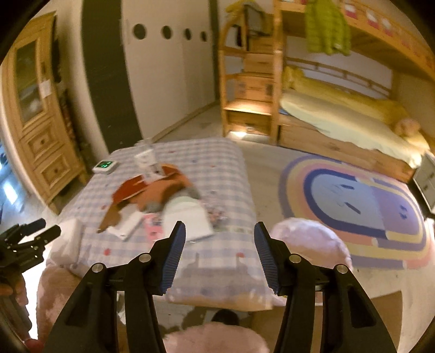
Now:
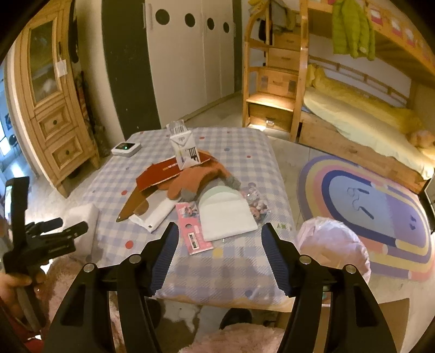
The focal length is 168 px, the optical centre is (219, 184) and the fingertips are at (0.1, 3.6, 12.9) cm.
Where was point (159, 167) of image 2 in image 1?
[131, 182]
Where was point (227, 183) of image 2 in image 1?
[188, 194]
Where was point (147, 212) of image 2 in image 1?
[121, 223]
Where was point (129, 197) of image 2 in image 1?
[107, 210]
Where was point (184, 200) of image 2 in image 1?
[150, 211]
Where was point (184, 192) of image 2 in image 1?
[150, 204]
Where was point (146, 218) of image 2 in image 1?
[120, 228]
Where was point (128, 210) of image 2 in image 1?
[106, 222]
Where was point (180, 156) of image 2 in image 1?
[145, 172]
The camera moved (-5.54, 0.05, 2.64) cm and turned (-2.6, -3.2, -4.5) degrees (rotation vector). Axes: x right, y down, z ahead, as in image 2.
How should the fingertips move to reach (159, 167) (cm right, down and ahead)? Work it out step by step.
In image 1: (131, 182)
Lens distortion: too large to triangulate
Depth by eye: about 31.9 cm
Right of the camera: about -12.0 cm
Down from the camera: about -3.5 cm
From the fingertips = (right, down, depth) - fingertips = (-12.0, -3.5, 31.9) - (0.1, 3.6, 12.9) = (-12.1, -7.1, 19.0) cm
Between the fingers? no
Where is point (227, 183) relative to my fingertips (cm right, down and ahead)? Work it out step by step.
In image 1: (188, 194)
Lens distortion: small
Without the rotation = (188, 194) rotated by (2.6, 3.2, 4.5) degrees = (197, 184)
Shift in x = 197 - 227 = -30 px
Pixels from centre = 197 - 219 = -22 px
Depth = (focal length * move right - pixels from centre * move ahead) / shift = (168 * (-5.54) - (-22) * 2.64) / (-30) = (-930.72 - (-58.08)) / (-30) = -872.64 / (-30) = 29.1 cm
Right of the camera = (x - centre x) * depth / focal length = (227 - 219) * 29.1 / 168 = 1.4 cm
Down from the camera = (y - centre y) * depth / focal length = (183 - 184) * 29.1 / 168 = -0.2 cm
From the fingertips = (right, down, depth) - fingertips = (1.4, -0.2, 29.1) - (0.1, 3.6, 12.9) = (1.3, -3.8, 16.2) cm
Between the fingers? no
